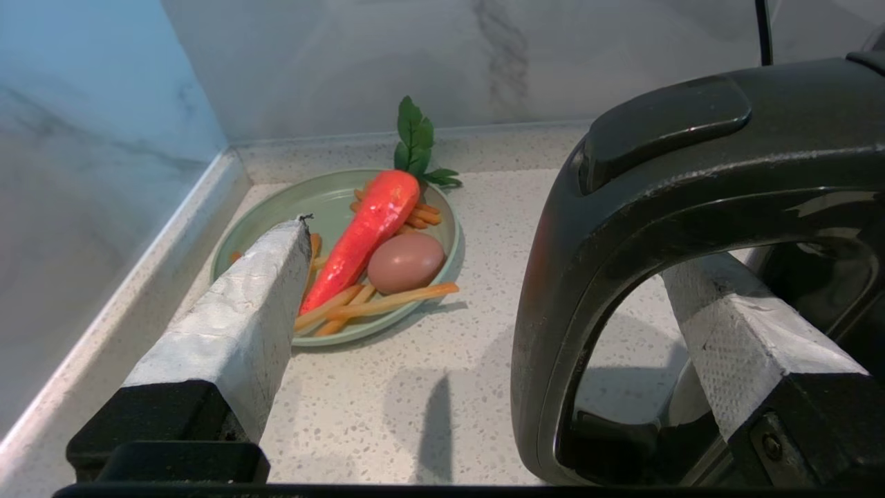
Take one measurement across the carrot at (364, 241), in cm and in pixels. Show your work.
True span ≈ 12.1 cm
Edges: (331, 297), (406, 173)
Span in the image = √((406 - 331)² + (297 - 173)²) = 145 px
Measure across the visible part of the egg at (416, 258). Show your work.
True span ≈ 5.8 cm
Edges: (367, 271), (444, 252)
Span in the image = √((444 - 367)² + (271 - 252)²) = 79 px
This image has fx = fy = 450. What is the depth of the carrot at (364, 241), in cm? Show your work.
Depth = focal length × true span / span in the image = 450 × 12.1 / 145 = 37.6 cm
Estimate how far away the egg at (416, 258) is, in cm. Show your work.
Depth = focal length × true span / span in the image = 450 × 5.8 / 79 = 33.0 cm
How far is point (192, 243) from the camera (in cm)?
38.7
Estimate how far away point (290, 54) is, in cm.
39.9
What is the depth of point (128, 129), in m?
0.339
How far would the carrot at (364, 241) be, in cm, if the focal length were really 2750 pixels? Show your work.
Depth = focal length × true span / span in the image = 2750 × 12.1 / 145 = 229.5 cm
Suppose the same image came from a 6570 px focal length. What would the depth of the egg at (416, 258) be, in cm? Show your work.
Depth = focal length × true span / span in the image = 6570 × 5.8 / 79 = 482.4 cm
